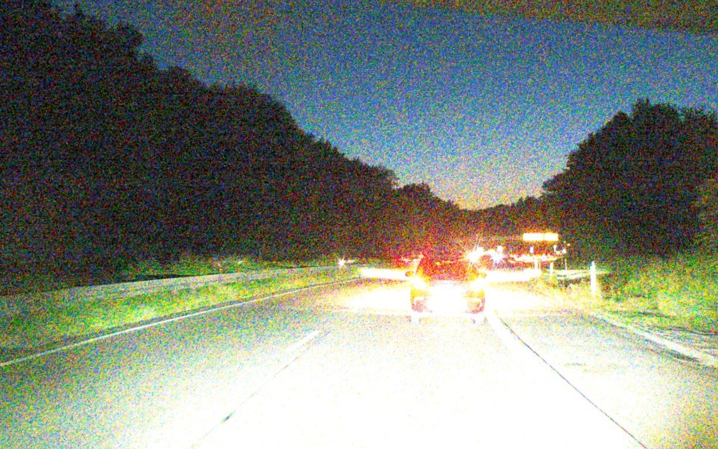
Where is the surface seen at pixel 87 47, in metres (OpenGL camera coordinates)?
(-19.51, 12.13, -76.24)

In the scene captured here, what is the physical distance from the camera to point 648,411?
10.2 m

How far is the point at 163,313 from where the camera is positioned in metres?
24.2

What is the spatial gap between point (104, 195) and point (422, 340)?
2030 inches

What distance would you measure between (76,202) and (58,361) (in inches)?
2270

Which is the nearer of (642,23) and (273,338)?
(273,338)

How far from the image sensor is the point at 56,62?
67.3 m

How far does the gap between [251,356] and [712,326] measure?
12.5 meters

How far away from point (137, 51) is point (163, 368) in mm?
68913

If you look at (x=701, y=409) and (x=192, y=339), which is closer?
(x=701, y=409)

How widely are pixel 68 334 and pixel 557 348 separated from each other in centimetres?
845

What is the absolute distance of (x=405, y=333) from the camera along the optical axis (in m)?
19.9

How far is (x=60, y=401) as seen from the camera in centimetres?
1064

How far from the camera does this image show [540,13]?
18.7m

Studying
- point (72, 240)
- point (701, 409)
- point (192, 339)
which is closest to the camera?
point (701, 409)

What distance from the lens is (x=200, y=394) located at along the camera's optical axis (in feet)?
36.5

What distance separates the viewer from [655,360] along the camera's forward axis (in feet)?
50.6

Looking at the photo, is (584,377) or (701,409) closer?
(701,409)

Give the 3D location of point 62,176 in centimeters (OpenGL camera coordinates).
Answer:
(-1824, 280, -6512)

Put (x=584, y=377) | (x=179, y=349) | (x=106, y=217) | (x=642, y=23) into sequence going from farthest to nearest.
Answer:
(x=106, y=217)
(x=642, y=23)
(x=179, y=349)
(x=584, y=377)

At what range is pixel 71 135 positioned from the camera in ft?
235

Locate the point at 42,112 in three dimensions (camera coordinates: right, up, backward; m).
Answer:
(-19.68, 6.64, -66.13)

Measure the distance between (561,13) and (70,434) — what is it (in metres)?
12.8
